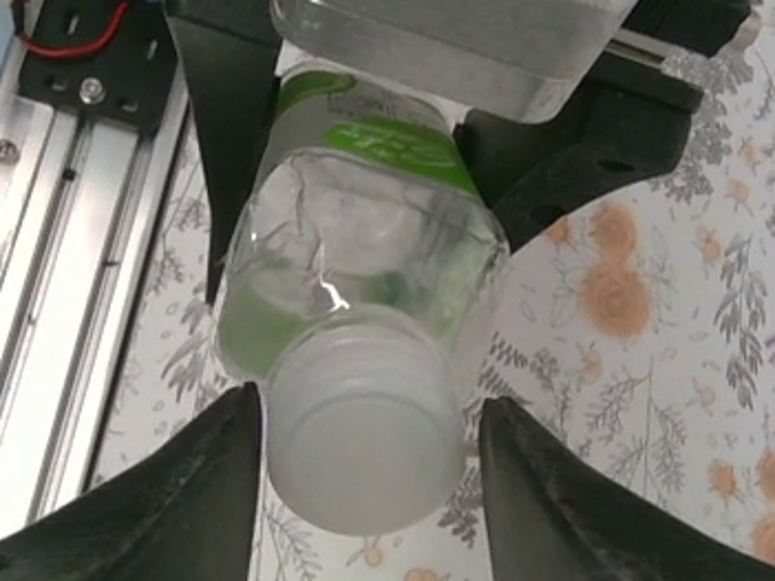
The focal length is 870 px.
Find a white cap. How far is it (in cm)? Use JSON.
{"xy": [363, 405], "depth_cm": 13.9}
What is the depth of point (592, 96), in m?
0.165
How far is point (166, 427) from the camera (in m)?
0.413
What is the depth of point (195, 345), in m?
0.426
